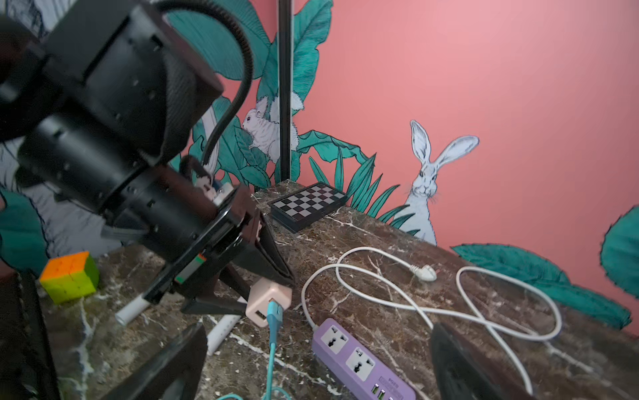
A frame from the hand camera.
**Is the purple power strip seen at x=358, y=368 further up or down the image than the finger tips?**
Down.

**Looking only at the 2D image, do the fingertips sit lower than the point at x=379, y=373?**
No.

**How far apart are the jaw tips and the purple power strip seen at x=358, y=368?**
297 millimeters.

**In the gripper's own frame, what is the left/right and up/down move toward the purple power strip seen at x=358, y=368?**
Right by 60 millimeters / down by 259 millimeters.

